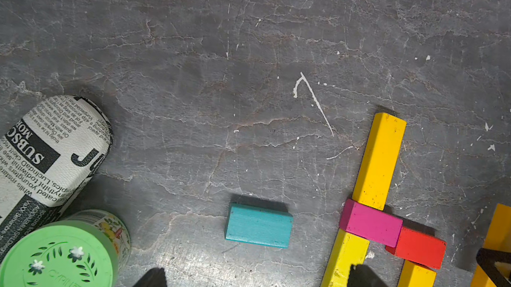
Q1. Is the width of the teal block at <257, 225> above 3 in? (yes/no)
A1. No.

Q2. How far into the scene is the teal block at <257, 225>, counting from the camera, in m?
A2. 0.231 m.

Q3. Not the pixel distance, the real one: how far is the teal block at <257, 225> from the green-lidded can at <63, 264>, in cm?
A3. 14.4 cm.

